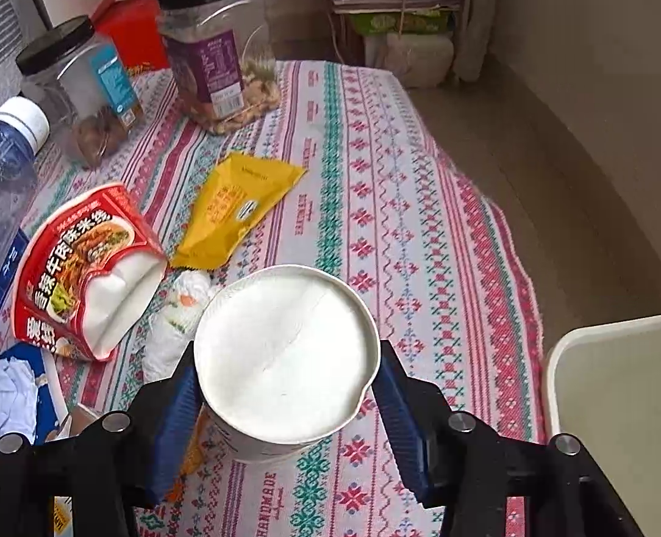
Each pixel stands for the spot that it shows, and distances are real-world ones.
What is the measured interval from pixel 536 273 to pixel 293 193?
0.47 m

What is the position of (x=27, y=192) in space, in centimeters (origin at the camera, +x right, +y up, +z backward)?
(-12.8, 3.2, -11.9)

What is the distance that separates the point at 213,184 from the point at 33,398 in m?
0.22

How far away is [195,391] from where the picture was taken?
0.10 m

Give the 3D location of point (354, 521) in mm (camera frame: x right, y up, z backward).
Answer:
(17, -141, -176)

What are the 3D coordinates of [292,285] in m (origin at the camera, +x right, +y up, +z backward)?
(-0.011, -0.005, -0.111)

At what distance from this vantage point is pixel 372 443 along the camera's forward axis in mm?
202

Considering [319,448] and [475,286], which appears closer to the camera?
[319,448]

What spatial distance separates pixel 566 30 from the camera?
55.9cm

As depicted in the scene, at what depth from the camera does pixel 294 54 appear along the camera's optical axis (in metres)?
1.01

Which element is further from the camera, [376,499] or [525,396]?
[525,396]

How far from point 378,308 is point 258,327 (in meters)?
0.16

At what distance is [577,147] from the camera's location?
2.136 feet

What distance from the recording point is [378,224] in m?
0.29

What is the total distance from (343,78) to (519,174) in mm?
482

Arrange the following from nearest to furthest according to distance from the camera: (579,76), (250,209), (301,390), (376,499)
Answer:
(301,390) → (376,499) → (250,209) → (579,76)

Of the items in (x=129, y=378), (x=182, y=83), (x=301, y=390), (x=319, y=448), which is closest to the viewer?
(x=301, y=390)

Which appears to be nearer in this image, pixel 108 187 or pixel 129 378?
pixel 129 378

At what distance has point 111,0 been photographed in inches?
28.72

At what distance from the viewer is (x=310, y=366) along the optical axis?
9.9 centimetres

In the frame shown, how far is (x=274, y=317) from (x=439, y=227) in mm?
219

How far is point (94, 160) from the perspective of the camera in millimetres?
352

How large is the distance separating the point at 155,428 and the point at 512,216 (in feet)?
2.30
